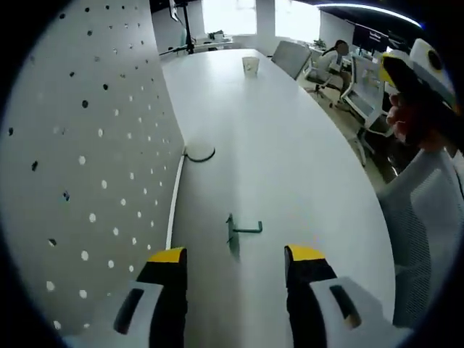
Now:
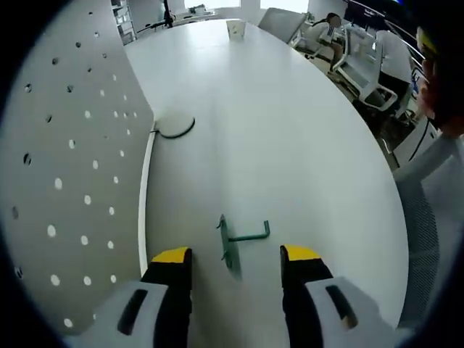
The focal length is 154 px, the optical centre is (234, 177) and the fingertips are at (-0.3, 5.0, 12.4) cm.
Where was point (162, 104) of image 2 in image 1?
[190, 131]
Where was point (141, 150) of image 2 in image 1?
[173, 169]
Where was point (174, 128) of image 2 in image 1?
[199, 154]
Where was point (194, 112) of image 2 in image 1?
[215, 141]
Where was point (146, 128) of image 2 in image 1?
[179, 152]
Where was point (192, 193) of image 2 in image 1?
[210, 202]
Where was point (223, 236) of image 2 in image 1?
[230, 228]
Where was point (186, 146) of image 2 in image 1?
[208, 169]
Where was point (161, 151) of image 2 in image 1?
[188, 172]
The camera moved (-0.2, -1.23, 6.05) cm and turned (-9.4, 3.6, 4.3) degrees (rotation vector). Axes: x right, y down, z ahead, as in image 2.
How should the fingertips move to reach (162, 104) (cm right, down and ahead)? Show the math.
In image 1: (190, 131)
Lens distortion: too large to triangulate
Depth ≈ 20.8 cm
Right of the camera ≈ -11.6 cm
Down from the camera ≈ -11.8 cm
Offset = (right, down, depth) − fingertips = (-11.6, -11.8, 20.8) − (-0.3, 5.0, 12.4) = (-11.3, -16.8, 8.4) cm
Would closing now pinch that exact spot? no
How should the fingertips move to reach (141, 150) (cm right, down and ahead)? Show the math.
In image 1: (173, 169)
Lens distortion: too large to triangulate
Depth ≈ 14.6 cm
Right of the camera ≈ -10.3 cm
Down from the camera ≈ -3.0 cm
Offset = (right, down, depth) − fingertips = (-10.3, -3.0, 14.6) − (-0.3, 5.0, 12.4) = (-10.0, -8.0, 2.2) cm
Would closing now pinch that exact spot? no
